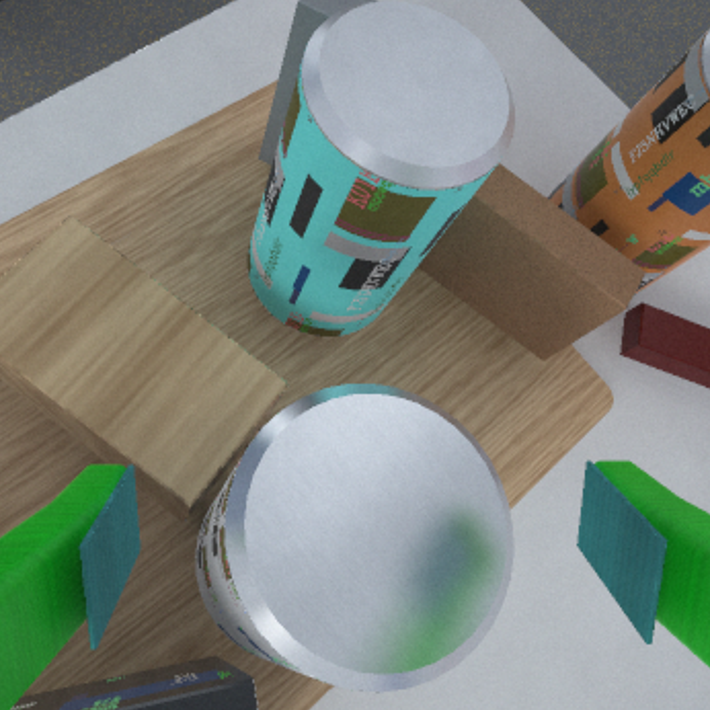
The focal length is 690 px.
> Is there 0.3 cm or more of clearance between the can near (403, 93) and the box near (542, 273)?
yes
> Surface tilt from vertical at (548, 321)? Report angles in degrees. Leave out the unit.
0
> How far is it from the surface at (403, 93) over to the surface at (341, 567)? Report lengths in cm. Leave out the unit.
13.0
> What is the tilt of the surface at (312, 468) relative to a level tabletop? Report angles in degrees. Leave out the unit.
0
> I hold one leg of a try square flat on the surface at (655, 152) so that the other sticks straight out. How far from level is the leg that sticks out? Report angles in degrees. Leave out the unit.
0
